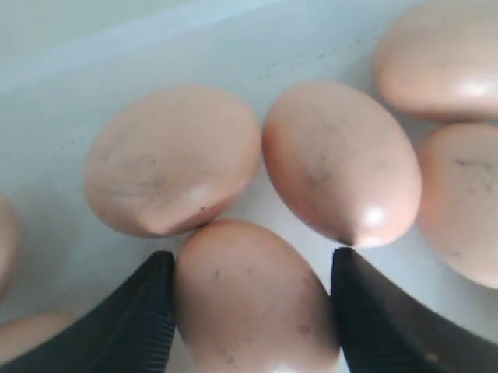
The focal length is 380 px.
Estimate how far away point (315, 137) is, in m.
0.112
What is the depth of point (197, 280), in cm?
9.9
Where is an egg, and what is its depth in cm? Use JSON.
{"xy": [253, 307], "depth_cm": 9.3}
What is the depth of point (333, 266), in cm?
11.3
